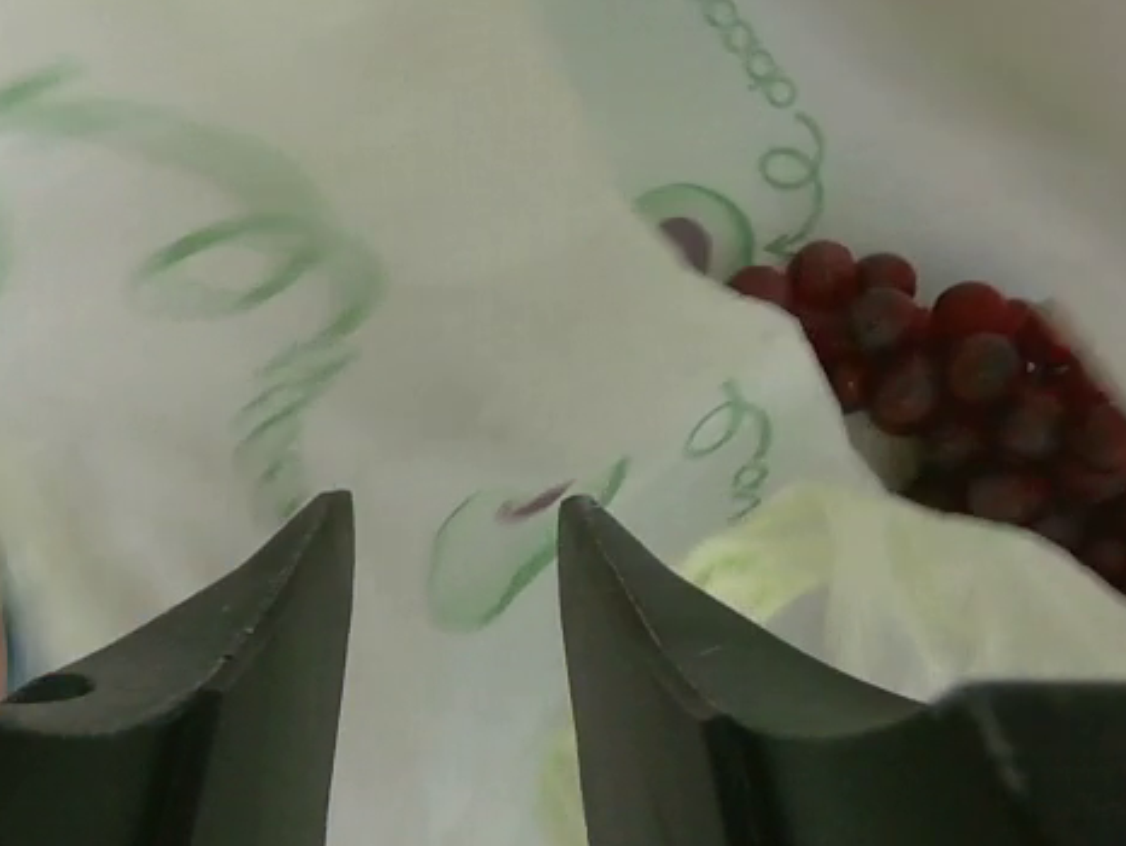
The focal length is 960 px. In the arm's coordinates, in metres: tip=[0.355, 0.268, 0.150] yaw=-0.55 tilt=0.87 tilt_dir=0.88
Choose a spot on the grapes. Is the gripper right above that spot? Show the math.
Grapes: at (958, 385)
Spot straight below the gripper: (371, 437)
Offset right in the image: about 0.177 m
Offset up in the image: about 0.014 m
Image right, in the arm's axes = (cos(yaw), sin(yaw)) = (cos(-0.55), sin(-0.55)) = (0.853, -0.523)
Image up, in the arm's axes = (-sin(yaw), cos(yaw)) = (0.523, 0.853)
Move = offset right * image right + offset up * image up = 0.177 * (0.853, -0.523) + 0.014 * (0.523, 0.853) = (0.158, -0.081) m
Goal = tip + move = (0.355, 0.268) + (0.158, -0.081) = (0.513, 0.187) m
Distance to move = sqrt(0.158^2 + (-0.081)^2) = 0.178 m
Lined up (within 0.02 m)? 0.178 >= 0.02, so no
